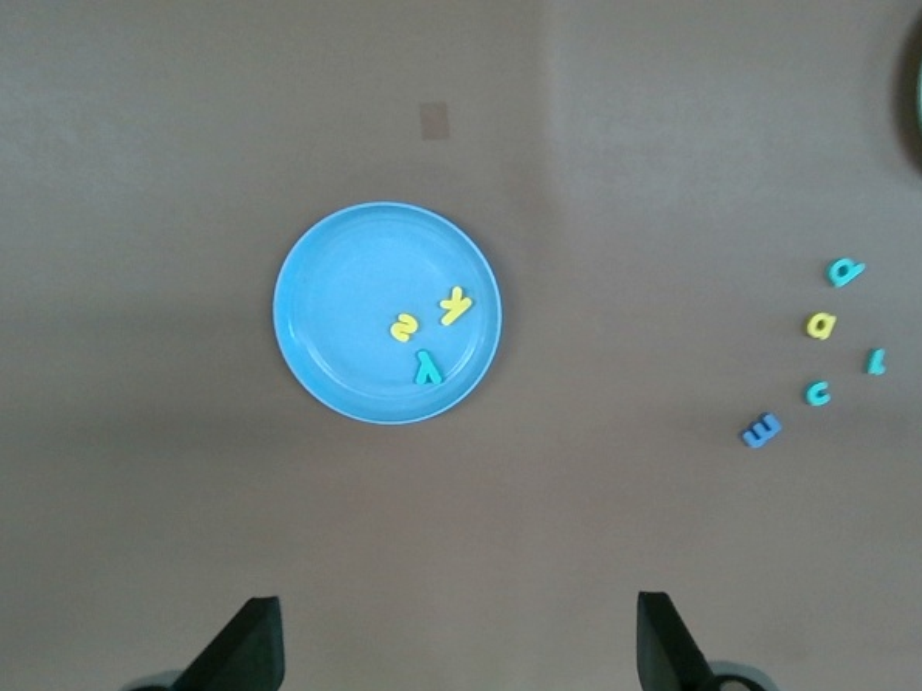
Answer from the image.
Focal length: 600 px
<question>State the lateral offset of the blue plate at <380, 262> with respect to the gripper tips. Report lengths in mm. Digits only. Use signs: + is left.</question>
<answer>98</answer>
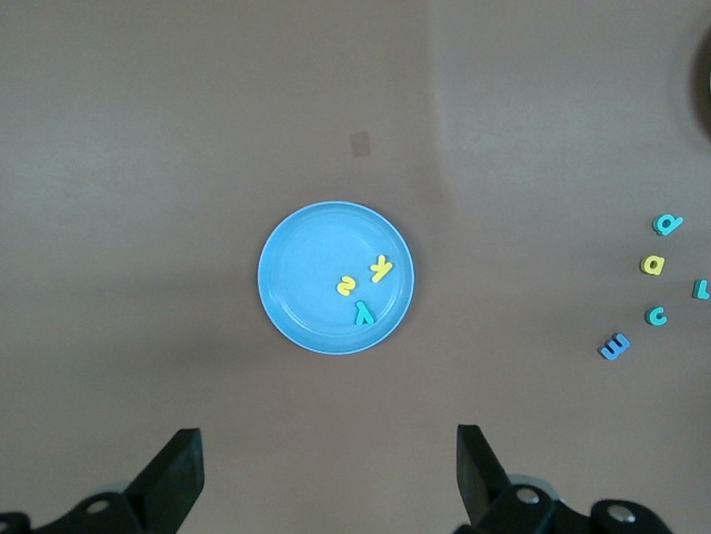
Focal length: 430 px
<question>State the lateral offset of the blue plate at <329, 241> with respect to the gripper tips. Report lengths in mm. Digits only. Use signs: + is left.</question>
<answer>29</answer>
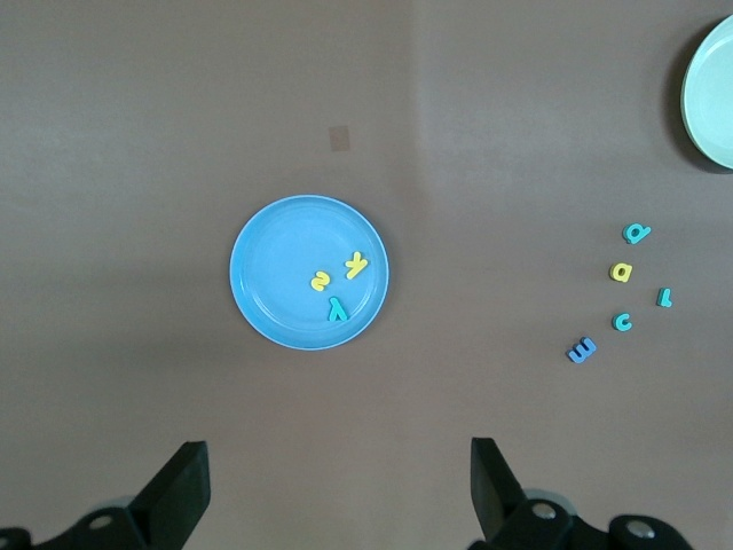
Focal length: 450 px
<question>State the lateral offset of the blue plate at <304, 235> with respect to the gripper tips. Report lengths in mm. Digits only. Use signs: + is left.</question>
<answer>75</answer>
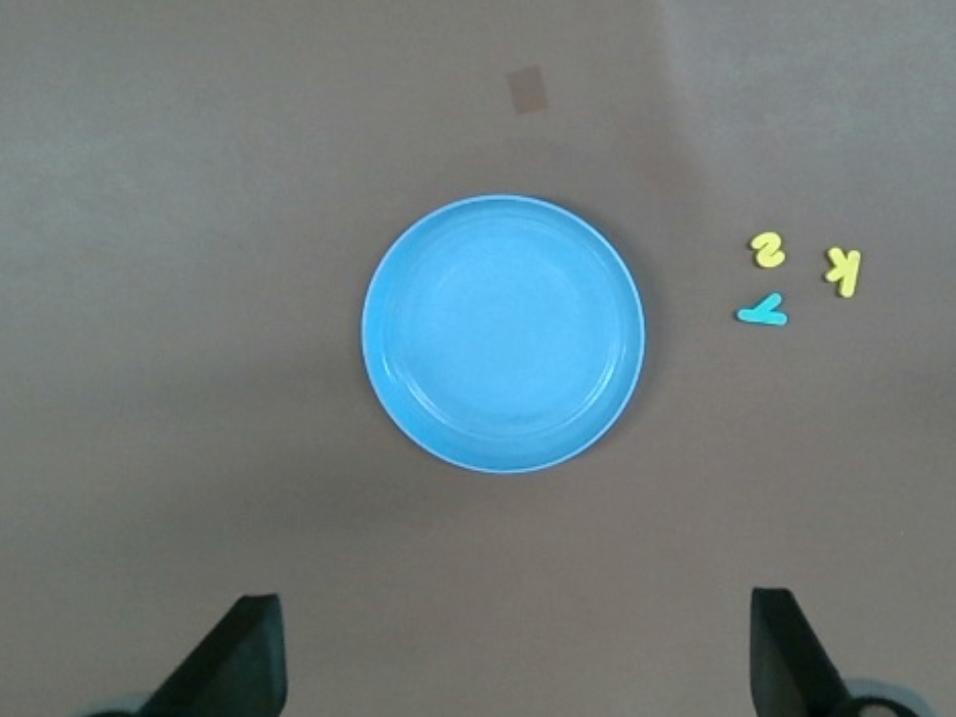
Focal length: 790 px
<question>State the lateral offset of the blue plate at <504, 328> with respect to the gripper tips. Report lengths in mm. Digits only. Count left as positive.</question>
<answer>39</answer>
